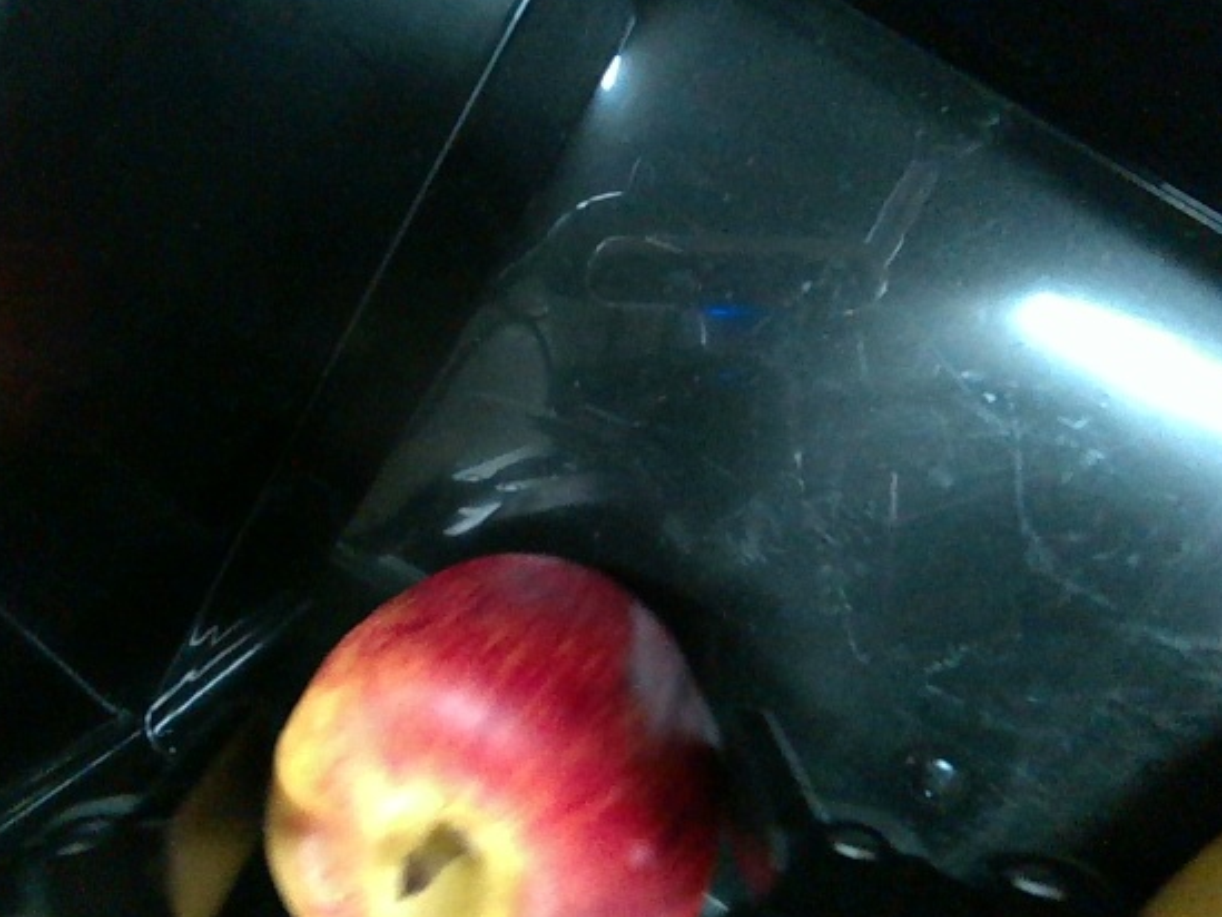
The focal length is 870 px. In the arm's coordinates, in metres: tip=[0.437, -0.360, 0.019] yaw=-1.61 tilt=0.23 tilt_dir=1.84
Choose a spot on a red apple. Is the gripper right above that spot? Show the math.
Red apple: at (497, 764)
Where the gripper would land: (493, 765)
Error right in the picture ≈ 0.013 m
Error up in the picture ≈ 0.023 m
Picture right, in the arm's axes = (cos(yaw), sin(yaw)) = (cos(-1.61), sin(-1.61)) = (-0.039, -0.999)
Picture up, in the arm's axes = (-sin(yaw), cos(yaw)) = (0.999, -0.039)
Move = error right × picture right + error up × picture up = 0.013 × (-0.039, -0.999) + 0.023 × (0.999, -0.039) = (0.022, -0.014) m
Goal = tip + move = (0.437, -0.360) + (0.022, -0.014) = (0.459, -0.374) m
Distance to move = √(0.022² + (-0.014)²) = 0.026 m
Lined up (within 0.02 m)? 0.026 ≥ 0.02, so no
